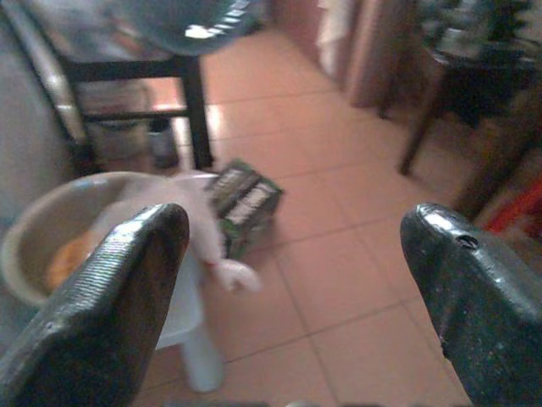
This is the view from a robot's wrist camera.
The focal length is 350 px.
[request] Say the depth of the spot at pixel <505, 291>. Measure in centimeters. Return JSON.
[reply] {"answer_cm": 6.1}
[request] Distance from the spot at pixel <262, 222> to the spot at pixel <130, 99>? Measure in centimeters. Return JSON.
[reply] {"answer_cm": 54.5}
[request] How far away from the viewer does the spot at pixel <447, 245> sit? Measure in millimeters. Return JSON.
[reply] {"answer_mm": 76}
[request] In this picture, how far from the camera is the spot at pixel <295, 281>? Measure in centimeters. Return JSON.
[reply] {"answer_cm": 92.6}
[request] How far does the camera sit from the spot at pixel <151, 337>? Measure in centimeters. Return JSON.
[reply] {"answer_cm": 7.6}
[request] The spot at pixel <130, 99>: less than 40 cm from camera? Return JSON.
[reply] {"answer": false}
